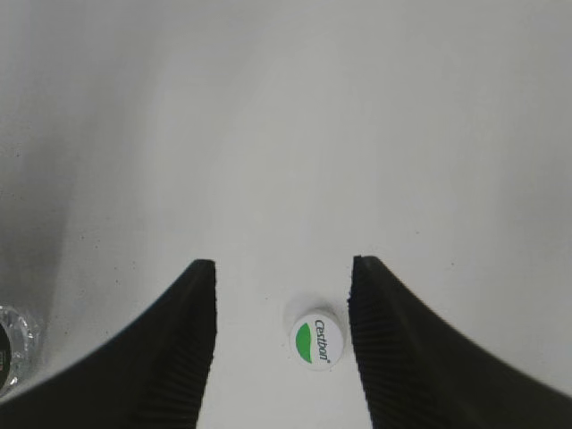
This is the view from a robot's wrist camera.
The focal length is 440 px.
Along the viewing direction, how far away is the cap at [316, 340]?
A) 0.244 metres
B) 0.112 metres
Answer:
A
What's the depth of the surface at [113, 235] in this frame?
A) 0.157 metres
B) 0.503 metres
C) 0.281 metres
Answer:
C
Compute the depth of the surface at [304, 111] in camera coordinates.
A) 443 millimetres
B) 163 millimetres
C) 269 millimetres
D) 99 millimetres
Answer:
C
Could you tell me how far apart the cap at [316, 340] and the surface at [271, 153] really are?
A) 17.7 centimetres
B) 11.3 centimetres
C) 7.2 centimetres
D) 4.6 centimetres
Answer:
B
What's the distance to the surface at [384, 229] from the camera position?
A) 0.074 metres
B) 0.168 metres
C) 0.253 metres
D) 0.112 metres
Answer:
C
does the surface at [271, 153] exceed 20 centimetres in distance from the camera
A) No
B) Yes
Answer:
B
